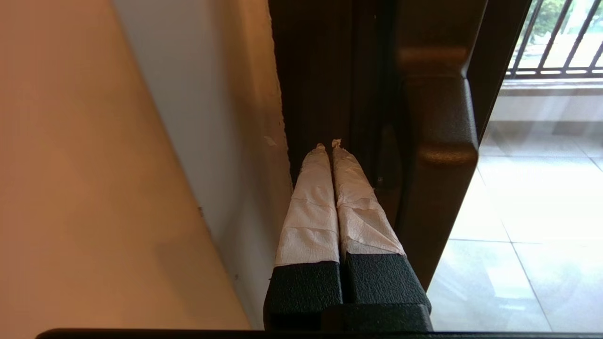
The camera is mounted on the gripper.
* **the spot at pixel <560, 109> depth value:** 64.1 in
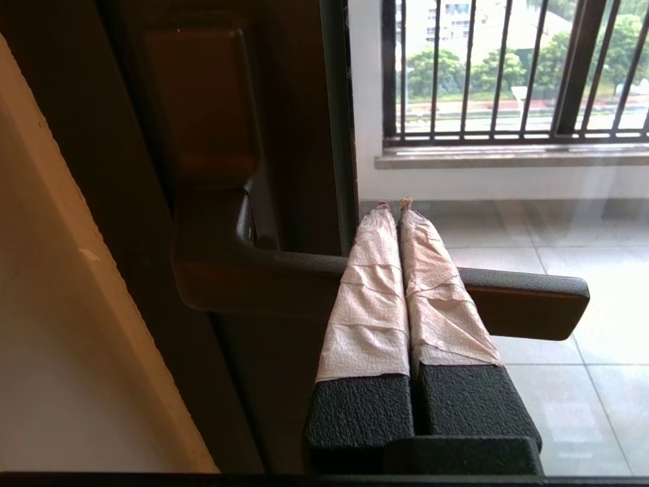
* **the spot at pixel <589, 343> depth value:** 47.0 in
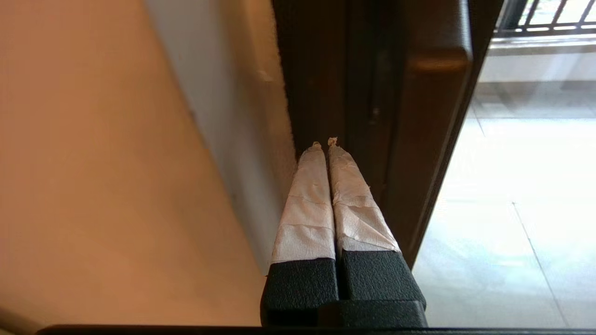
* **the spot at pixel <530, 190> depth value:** 49.4 in
